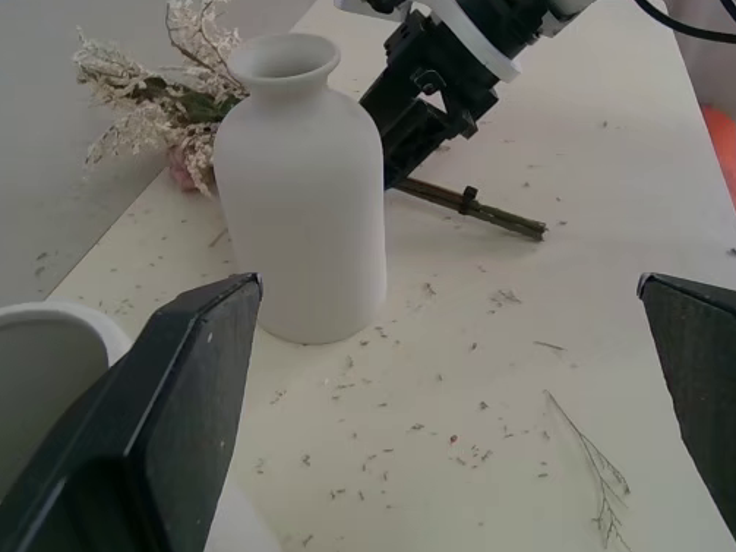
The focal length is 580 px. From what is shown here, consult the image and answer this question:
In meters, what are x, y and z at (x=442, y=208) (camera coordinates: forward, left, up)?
(0.374, -0.049, 0.044)

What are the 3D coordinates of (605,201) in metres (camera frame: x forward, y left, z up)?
(0.370, -0.155, 0.049)

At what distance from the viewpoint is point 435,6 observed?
0.955 ft

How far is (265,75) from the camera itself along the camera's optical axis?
0.795ft

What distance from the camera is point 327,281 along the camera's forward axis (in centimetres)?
28.0

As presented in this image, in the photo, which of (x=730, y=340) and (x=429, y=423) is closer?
(x=730, y=340)

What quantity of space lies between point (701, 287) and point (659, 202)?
0.317 m

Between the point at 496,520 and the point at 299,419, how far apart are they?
0.097 m

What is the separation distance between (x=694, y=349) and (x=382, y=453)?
190 mm

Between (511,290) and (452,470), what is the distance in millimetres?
112

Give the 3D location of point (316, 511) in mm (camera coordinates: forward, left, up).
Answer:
(241, 21, -96)

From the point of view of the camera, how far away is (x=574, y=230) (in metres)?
0.352

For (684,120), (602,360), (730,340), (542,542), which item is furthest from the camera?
(684,120)

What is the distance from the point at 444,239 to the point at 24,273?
256 millimetres

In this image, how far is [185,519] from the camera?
71mm

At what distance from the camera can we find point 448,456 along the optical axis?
253mm

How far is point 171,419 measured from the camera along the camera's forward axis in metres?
0.067

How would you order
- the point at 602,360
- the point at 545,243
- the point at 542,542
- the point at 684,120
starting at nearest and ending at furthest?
the point at 542,542
the point at 602,360
the point at 545,243
the point at 684,120

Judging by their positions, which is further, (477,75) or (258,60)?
(477,75)

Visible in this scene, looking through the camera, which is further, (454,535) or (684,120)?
(684,120)

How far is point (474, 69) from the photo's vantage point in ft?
1.003

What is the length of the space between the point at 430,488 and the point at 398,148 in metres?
0.195

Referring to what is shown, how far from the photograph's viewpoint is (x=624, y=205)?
367 mm
